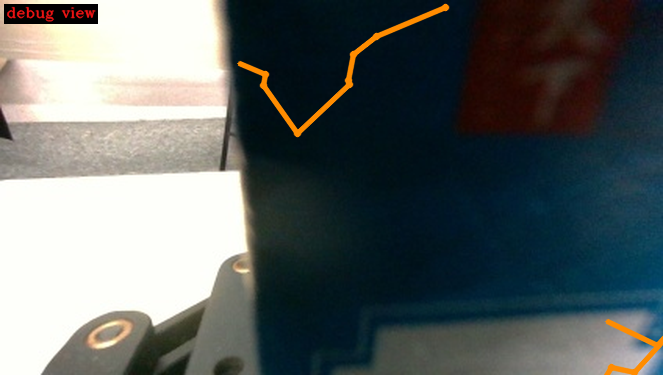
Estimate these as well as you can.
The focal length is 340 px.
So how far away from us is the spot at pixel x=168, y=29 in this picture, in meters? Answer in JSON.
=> {"value_m": 1.3}
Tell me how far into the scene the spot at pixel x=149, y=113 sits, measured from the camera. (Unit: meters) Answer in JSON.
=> {"value_m": 1.5}
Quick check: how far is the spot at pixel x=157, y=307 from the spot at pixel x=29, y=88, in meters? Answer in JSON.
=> {"value_m": 1.7}
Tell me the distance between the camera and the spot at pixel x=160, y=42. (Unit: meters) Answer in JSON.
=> {"value_m": 1.4}
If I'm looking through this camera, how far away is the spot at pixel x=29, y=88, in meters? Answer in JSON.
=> {"value_m": 1.5}
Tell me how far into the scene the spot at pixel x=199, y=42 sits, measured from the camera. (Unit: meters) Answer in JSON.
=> {"value_m": 1.4}
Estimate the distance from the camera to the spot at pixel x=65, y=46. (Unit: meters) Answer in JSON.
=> {"value_m": 1.3}
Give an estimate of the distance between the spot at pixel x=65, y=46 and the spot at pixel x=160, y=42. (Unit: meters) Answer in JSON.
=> {"value_m": 0.3}
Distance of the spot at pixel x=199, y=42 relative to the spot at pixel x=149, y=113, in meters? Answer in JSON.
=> {"value_m": 0.4}
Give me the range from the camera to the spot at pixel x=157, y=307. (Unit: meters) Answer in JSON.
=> {"value_m": 0.3}
